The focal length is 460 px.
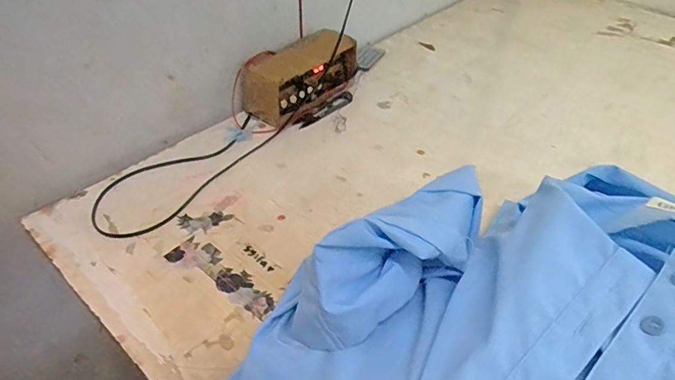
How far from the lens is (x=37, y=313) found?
637 mm

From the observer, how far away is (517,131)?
661 mm

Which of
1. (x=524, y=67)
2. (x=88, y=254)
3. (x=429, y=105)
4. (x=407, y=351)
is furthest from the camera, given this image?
(x=524, y=67)

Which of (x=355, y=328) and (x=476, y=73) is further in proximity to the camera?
(x=476, y=73)

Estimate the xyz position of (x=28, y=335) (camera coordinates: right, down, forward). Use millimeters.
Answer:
(-428, 201, 634)

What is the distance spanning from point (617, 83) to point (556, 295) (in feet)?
2.07

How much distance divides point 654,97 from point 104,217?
826 mm

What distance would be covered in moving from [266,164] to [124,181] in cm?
17.5

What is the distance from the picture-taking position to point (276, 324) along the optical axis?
40.1 centimetres

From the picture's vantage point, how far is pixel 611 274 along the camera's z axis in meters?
0.29

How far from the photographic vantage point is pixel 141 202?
0.55m

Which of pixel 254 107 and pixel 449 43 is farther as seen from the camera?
pixel 449 43

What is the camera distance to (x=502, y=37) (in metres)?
0.89

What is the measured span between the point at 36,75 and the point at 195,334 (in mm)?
304

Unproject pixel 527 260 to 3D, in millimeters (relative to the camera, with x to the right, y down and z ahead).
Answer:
(128, 48, 309)

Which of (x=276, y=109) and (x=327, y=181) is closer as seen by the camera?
(x=327, y=181)

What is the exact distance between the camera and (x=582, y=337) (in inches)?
10.59

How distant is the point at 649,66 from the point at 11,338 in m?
1.09

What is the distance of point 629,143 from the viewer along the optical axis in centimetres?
63.9

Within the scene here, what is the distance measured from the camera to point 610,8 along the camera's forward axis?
98.8 cm

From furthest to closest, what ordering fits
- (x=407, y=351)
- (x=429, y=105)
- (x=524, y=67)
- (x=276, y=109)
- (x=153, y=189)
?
(x=524, y=67) → (x=429, y=105) → (x=276, y=109) → (x=153, y=189) → (x=407, y=351)

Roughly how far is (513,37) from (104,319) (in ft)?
2.73

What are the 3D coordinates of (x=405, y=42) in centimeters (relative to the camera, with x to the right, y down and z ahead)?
(13.0, -28.2, 87.7)
